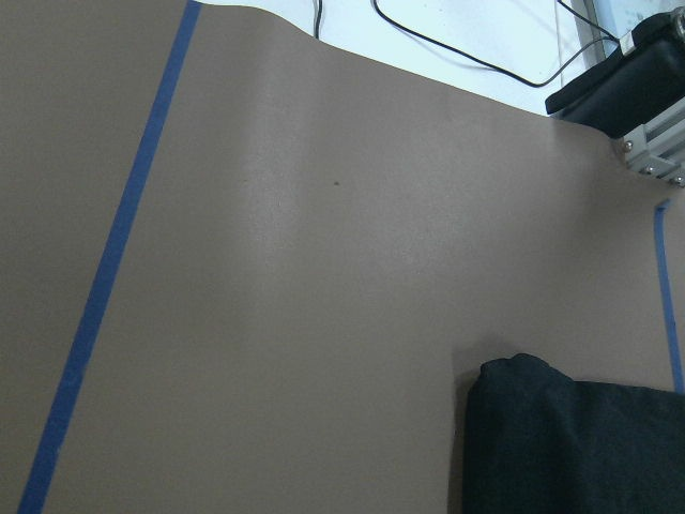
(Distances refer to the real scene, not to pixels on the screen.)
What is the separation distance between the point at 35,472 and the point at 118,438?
0.122 ft

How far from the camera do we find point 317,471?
0.270 m

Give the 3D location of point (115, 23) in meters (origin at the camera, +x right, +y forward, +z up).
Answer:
(-0.150, 0.327, 0.156)

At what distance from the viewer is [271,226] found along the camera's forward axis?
0.311m

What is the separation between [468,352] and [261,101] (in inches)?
8.59

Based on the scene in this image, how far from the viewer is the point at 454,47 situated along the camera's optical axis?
0.575 m

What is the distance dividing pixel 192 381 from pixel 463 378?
166mm

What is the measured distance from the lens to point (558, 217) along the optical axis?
1.268ft

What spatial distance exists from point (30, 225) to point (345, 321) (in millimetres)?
183

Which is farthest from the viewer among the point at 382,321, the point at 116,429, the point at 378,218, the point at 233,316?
the point at 378,218

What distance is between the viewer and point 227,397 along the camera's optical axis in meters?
0.269

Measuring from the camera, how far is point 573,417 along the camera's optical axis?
0.315m

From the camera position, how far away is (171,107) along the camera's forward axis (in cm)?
31.8

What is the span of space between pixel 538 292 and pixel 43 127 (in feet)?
1.107

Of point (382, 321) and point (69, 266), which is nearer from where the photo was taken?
point (69, 266)

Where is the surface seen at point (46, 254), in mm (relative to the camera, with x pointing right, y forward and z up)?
(-159, 266, 3)

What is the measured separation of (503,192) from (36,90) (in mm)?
320

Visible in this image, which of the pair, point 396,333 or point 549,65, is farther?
point 549,65

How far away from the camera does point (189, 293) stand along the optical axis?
28.2 cm

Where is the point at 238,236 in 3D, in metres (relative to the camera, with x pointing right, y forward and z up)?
(-0.064, 0.302, 0.014)

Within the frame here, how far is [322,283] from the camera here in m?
0.308

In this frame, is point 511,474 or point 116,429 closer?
point 116,429

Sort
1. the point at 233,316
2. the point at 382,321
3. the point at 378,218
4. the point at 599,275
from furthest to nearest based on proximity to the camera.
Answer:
the point at 599,275, the point at 378,218, the point at 382,321, the point at 233,316
